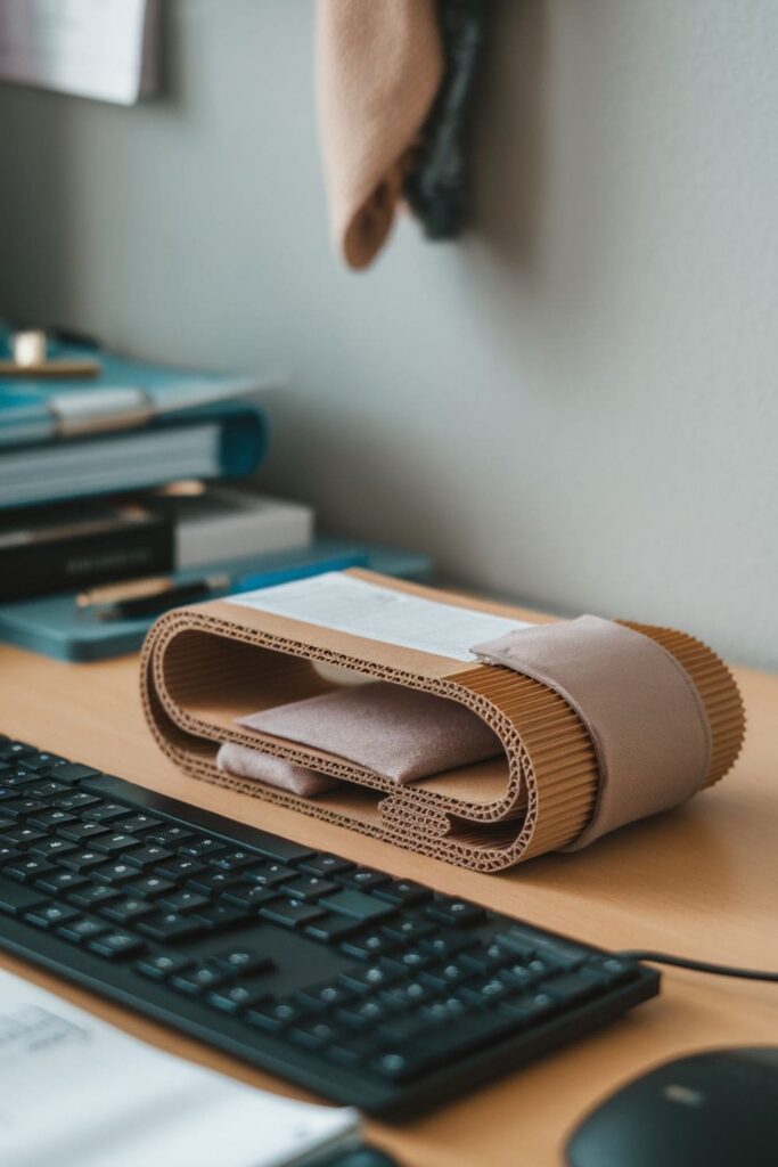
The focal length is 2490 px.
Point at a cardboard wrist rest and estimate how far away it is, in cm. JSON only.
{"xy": [519, 710], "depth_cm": 105.3}
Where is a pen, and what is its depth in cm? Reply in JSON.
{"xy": [161, 598], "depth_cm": 141.9}
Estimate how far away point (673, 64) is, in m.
1.363
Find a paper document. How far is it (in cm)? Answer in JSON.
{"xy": [381, 614], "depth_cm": 117.8}
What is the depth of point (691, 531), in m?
1.411
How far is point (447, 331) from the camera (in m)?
1.533
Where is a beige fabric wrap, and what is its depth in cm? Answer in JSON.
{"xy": [620, 712], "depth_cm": 107.9}
